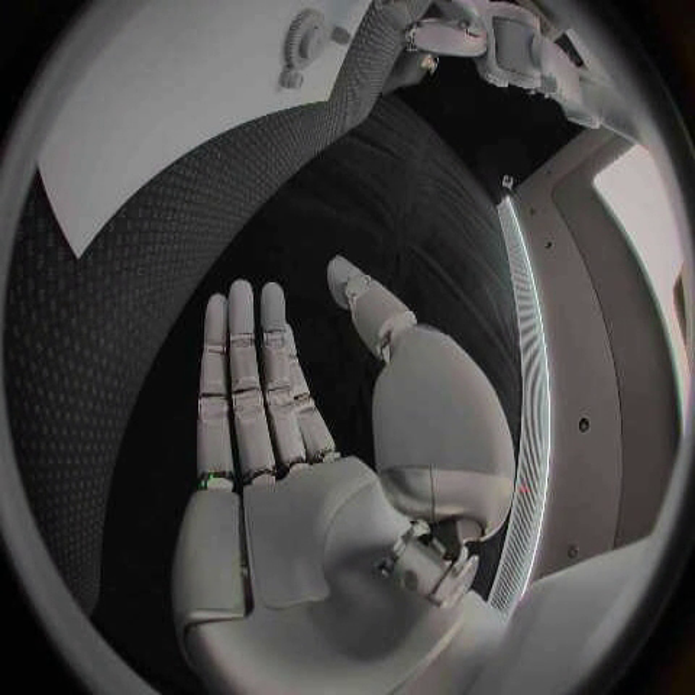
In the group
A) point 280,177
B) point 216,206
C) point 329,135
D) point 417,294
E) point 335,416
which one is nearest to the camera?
point 216,206

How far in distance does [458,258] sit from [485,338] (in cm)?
43.3

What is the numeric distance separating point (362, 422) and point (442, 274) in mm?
771

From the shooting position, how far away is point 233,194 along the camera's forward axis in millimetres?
192

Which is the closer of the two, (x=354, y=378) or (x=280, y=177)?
(x=280, y=177)

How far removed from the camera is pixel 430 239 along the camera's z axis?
990 mm

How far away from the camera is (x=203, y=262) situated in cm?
20.4

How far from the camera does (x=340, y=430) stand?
1.769 feet

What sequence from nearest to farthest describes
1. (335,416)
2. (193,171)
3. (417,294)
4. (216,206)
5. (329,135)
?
(193,171), (216,206), (329,135), (335,416), (417,294)

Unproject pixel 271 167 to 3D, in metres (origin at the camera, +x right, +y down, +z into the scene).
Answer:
(-0.105, -0.216, 0.235)

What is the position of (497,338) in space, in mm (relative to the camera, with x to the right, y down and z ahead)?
(983, -48, 1009)

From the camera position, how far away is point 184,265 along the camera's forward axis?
6.66 inches

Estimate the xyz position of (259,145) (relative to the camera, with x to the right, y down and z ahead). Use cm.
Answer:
(-10.1, -20.0, 18.0)

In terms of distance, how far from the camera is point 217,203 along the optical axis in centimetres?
17.3

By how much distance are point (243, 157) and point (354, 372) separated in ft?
1.706

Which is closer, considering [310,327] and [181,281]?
[181,281]

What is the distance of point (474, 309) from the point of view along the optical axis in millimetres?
973

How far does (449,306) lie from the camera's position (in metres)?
0.878

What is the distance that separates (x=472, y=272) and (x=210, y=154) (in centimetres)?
140.9

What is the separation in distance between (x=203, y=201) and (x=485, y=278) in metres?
1.581

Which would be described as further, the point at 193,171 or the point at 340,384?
the point at 340,384

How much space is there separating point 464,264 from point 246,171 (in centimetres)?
128.5

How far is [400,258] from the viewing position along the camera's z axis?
2.743 ft
